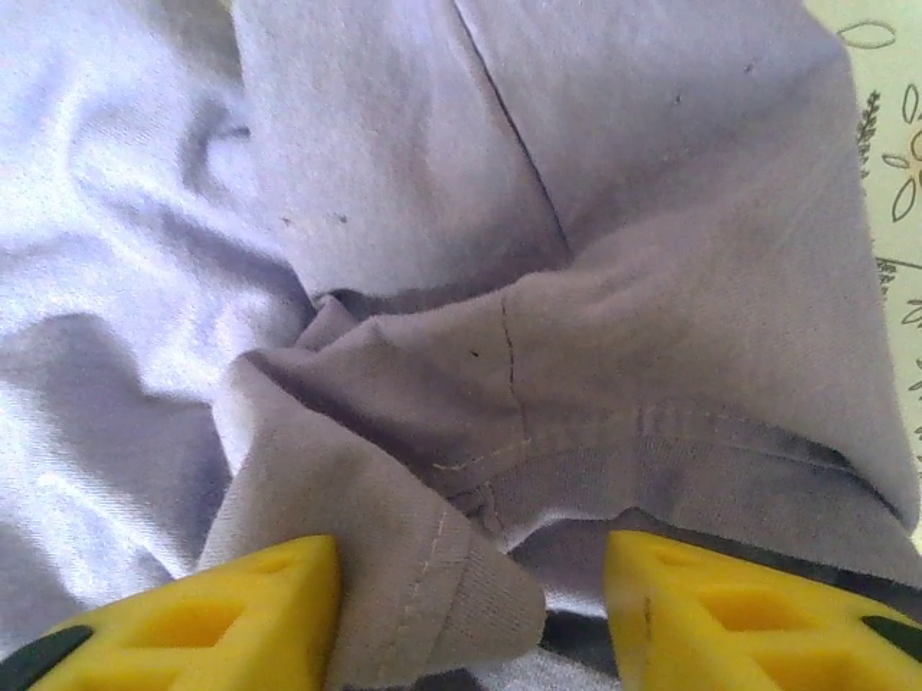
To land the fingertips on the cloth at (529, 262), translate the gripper 1 cm to the right, 4 cm up and 4 cm forward.
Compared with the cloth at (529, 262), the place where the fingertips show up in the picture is lower.
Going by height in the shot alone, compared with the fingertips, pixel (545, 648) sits lower.
